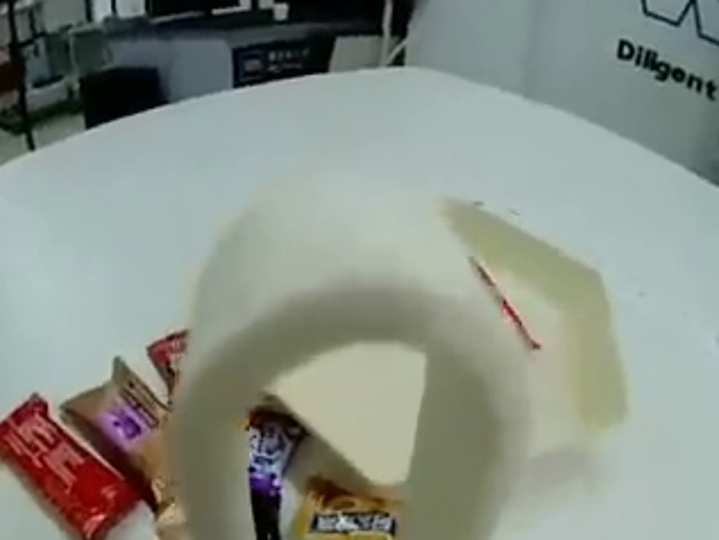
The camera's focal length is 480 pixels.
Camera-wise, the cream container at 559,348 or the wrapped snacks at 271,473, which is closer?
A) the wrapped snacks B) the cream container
A)
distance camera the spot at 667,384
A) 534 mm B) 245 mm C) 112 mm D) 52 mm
B)
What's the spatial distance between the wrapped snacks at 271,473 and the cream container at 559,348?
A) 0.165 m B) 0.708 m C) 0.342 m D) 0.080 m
A)
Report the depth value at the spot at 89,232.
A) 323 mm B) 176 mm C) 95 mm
A)
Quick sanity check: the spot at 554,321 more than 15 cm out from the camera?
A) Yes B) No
A)
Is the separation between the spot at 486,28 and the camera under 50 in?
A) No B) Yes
A)
